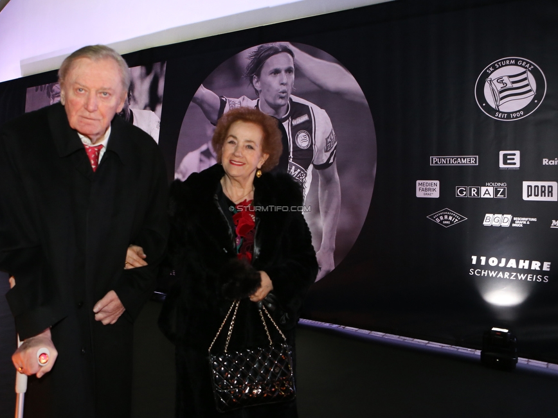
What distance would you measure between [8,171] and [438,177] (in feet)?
10.2

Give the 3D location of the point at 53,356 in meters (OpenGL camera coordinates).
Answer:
(-0.63, -0.41, -1.22)

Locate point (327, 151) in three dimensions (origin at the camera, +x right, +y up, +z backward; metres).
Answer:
(0.44, 0.53, -4.07)

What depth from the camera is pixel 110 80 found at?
4.39 ft

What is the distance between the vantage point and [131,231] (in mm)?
1471

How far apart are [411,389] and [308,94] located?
2.64m

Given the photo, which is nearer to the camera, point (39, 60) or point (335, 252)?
point (335, 252)

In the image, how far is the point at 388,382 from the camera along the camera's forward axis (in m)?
3.03

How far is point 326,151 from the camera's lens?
4072 mm

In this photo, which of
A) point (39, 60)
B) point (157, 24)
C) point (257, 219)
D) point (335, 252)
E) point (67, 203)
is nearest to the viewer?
point (67, 203)

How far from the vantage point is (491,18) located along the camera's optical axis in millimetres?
3332

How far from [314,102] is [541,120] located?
6.00 feet

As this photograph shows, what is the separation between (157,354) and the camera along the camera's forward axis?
3.48m

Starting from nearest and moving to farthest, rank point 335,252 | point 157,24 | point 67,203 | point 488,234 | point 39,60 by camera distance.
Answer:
point 67,203, point 488,234, point 335,252, point 157,24, point 39,60

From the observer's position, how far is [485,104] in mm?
3384

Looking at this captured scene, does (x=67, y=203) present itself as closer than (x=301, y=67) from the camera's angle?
Yes

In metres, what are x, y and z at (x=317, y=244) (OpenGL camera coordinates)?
(0.36, -0.33, -4.12)

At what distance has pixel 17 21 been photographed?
274 inches

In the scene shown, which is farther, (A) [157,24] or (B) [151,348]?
(A) [157,24]

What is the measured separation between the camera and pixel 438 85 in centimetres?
356

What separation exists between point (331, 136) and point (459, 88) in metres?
1.12

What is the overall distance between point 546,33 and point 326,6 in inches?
72.6

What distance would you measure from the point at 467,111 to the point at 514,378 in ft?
6.48
